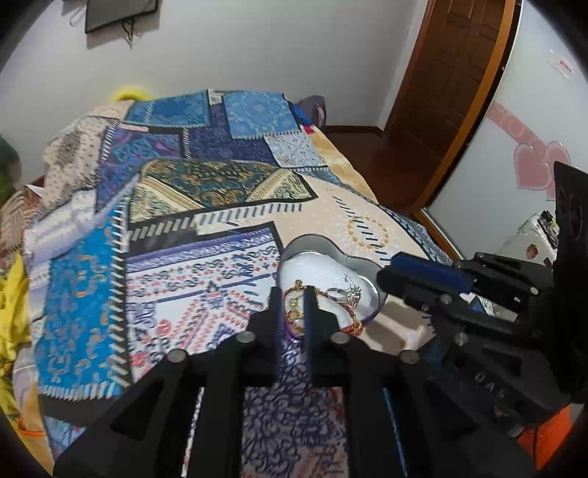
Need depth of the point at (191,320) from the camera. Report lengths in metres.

0.175

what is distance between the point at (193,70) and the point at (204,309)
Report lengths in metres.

1.306

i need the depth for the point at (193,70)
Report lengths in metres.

0.899

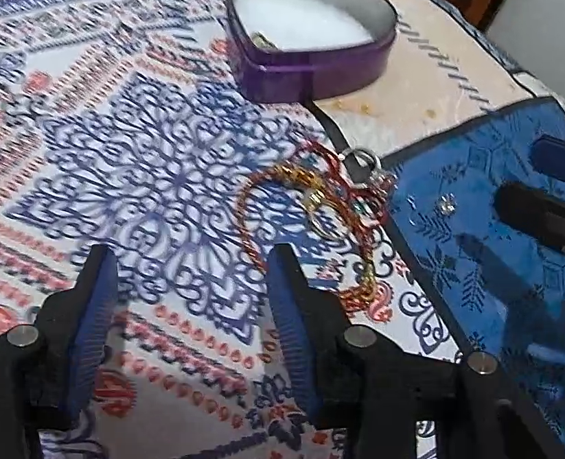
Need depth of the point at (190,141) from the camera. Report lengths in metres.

0.185

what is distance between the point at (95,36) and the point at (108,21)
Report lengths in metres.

0.015

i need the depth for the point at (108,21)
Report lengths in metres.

0.212

